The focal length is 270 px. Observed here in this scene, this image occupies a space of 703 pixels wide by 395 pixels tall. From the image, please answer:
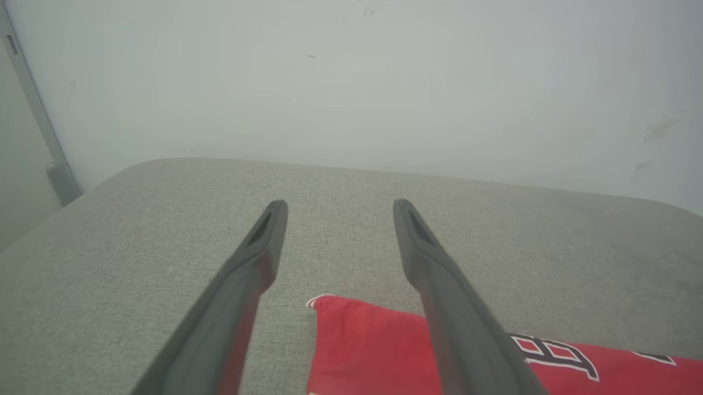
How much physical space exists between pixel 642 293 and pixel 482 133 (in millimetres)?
414

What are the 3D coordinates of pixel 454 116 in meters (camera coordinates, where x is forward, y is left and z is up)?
(0.590, -0.229, 0.157)

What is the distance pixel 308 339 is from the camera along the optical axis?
205mm

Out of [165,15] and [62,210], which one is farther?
[165,15]

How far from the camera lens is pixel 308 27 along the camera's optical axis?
50.9 cm

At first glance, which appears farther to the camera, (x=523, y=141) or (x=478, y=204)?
(x=523, y=141)

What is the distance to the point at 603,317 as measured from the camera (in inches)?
9.59

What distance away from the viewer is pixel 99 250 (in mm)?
261

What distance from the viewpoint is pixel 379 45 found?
523 millimetres

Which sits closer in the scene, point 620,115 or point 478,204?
point 478,204

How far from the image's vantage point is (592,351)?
0.650 feet

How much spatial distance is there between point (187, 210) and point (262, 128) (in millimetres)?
322

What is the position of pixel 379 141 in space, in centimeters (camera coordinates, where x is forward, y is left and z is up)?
(61.8, -6.8, 10.6)

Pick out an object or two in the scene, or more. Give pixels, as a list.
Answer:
- garment [373,350]

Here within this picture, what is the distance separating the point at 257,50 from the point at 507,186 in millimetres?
534

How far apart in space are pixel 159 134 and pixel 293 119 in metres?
0.321

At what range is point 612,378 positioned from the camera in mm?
182

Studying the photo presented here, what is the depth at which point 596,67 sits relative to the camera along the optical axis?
539 millimetres
